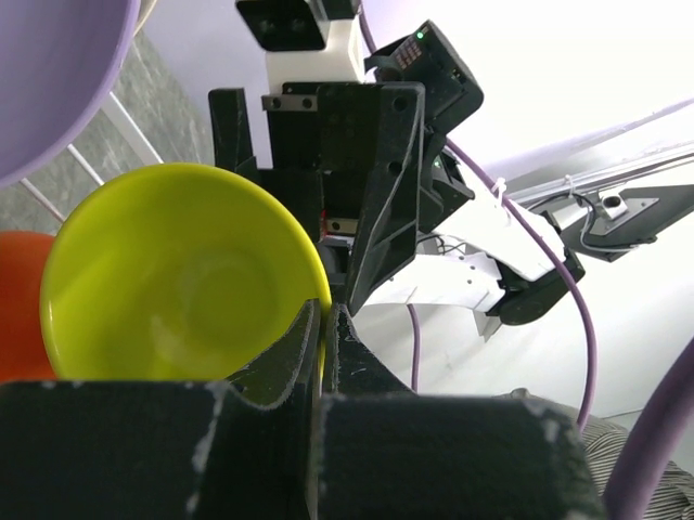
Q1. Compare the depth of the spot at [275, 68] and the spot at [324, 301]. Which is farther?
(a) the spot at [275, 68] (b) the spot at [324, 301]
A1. (a) the spot at [275, 68]

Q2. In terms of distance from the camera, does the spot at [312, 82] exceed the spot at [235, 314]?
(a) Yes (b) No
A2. (a) Yes

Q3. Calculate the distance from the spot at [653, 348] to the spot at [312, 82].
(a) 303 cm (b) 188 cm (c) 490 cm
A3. (b) 188 cm

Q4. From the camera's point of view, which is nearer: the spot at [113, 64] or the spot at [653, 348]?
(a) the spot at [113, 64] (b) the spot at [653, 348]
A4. (a) the spot at [113, 64]

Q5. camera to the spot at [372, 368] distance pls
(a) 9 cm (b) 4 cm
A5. (a) 9 cm

